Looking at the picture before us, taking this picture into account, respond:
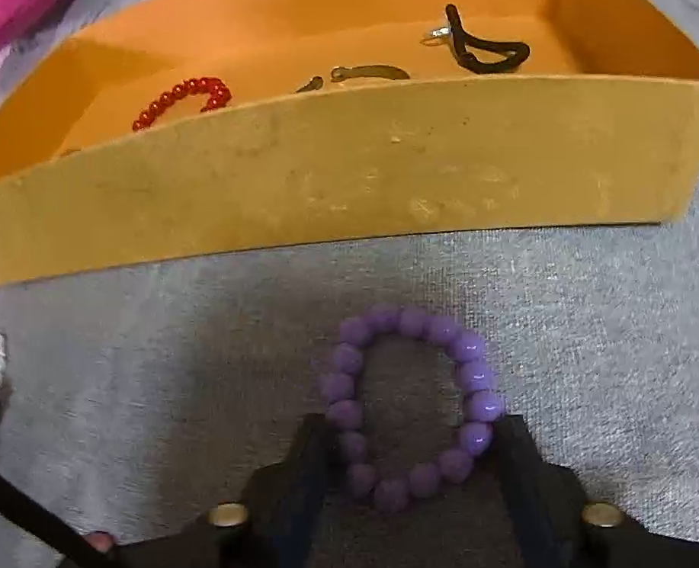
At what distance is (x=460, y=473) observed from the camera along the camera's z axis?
0.112 m

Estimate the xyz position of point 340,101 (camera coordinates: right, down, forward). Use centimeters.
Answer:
(-0.3, -4.9, 12.0)

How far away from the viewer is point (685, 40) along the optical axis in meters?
0.115

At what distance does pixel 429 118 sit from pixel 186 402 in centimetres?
11.5

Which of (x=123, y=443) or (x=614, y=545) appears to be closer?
(x=614, y=545)

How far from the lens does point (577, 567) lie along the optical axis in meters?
0.060

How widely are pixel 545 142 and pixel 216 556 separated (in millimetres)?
130

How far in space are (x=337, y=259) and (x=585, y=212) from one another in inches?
3.48

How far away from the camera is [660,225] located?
0.150 meters

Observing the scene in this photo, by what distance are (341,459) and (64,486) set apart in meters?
0.105

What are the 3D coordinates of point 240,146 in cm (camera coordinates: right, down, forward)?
(-3.3, -4.1, 13.4)

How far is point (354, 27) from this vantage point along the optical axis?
279 millimetres

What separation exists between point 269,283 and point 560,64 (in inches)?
7.56

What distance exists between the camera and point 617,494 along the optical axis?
0.331ft

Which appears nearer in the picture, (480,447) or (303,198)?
(480,447)

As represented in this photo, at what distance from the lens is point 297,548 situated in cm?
7.5

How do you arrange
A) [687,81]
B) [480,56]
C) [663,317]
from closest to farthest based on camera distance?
[687,81], [663,317], [480,56]

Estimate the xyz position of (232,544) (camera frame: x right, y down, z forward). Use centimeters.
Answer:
(-2.2, 4.5, 7.1)

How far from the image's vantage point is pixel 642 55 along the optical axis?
0.491 feet

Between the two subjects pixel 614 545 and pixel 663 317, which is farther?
pixel 663 317

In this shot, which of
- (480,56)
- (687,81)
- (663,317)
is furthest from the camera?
(480,56)

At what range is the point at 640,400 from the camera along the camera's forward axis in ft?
0.375

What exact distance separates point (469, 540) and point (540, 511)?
0.038 metres
